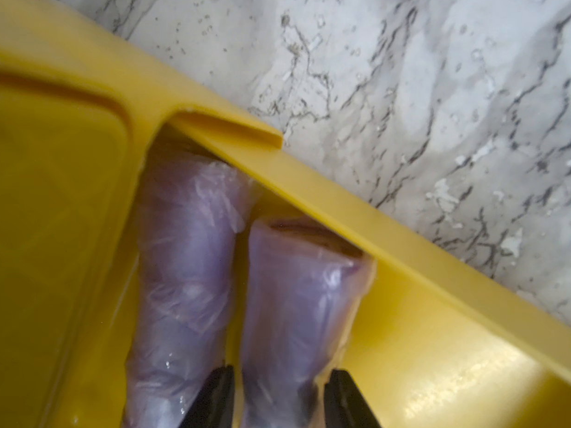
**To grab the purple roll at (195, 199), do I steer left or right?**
left

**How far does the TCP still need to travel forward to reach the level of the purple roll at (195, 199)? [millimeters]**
21 millimeters

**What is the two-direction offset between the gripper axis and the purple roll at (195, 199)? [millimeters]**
left: 24 millimeters / up: 48 millimeters

